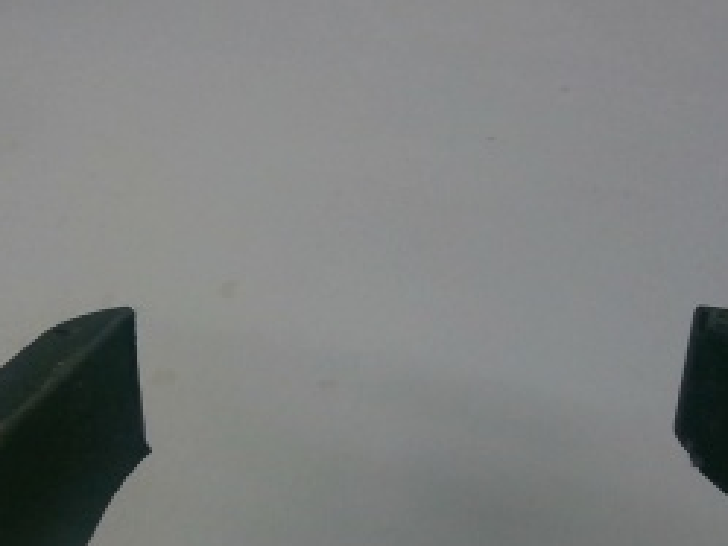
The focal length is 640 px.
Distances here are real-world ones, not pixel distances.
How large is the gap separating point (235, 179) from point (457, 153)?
9.9cm

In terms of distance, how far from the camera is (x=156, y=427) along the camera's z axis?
20.7 centimetres

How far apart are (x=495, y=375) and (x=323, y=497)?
0.07m

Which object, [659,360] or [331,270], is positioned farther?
[331,270]

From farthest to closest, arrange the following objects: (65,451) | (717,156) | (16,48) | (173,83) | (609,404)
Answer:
(16,48), (173,83), (717,156), (609,404), (65,451)

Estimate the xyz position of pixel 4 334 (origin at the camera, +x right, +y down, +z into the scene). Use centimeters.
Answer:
(-13.6, 2.3, 23.5)

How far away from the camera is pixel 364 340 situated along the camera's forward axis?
0.734ft

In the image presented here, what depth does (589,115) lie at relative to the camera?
0.29 m

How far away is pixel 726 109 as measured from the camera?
28.9 centimetres

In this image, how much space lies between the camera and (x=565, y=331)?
0.22 metres

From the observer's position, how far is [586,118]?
0.956 ft

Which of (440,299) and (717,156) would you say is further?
(717,156)

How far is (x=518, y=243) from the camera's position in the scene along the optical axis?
0.810 ft

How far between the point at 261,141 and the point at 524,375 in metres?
0.16

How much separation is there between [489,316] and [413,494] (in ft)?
0.23

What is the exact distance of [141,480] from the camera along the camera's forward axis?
0.641 ft

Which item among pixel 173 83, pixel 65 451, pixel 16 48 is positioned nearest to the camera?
pixel 65 451

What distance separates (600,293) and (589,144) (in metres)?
0.08

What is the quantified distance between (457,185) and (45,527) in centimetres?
22.4

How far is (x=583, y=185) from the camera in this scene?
0.27 metres

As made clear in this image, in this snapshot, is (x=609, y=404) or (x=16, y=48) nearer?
(x=609, y=404)

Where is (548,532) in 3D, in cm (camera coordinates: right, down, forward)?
(5.2, 7.4, 17.9)

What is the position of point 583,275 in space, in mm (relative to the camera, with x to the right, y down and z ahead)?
(81, 1, 235)
